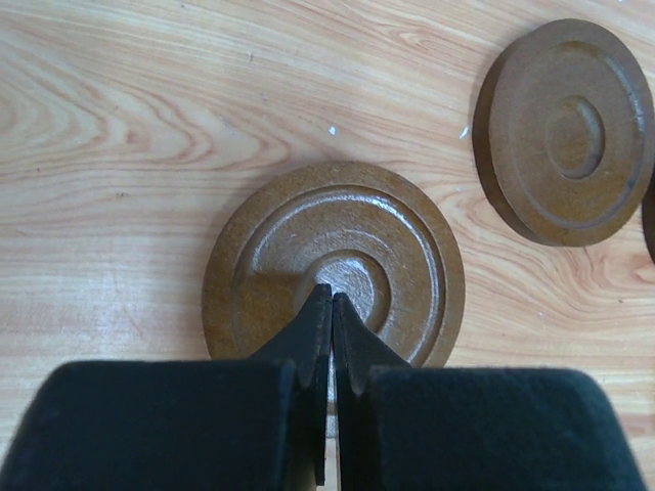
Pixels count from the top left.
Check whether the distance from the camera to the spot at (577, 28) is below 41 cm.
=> yes
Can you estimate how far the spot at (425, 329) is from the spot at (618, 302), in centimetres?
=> 13.3 cm
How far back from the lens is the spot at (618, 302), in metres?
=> 0.223 m
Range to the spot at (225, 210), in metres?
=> 0.150 m
